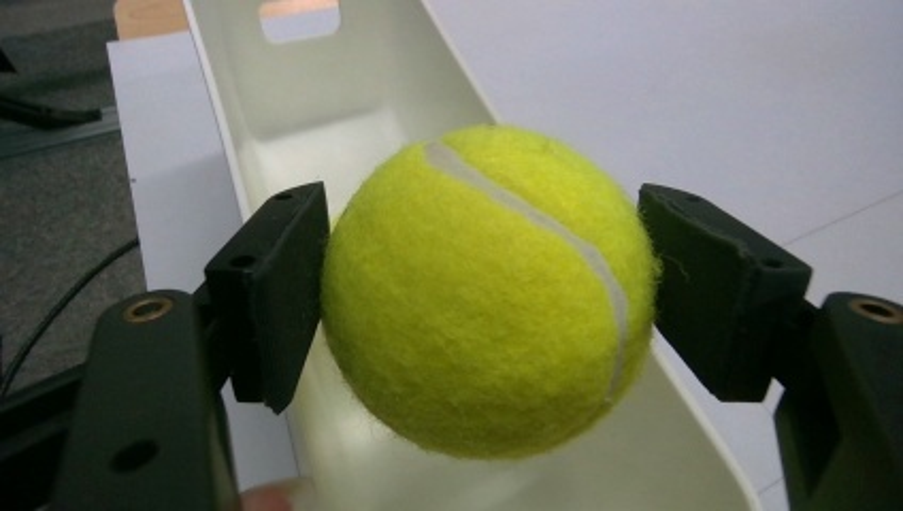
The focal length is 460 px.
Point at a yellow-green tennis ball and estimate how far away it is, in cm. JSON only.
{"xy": [490, 271], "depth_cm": 7.7}
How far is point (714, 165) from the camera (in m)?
0.30
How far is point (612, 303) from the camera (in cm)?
8.1
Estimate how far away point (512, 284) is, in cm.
7.7
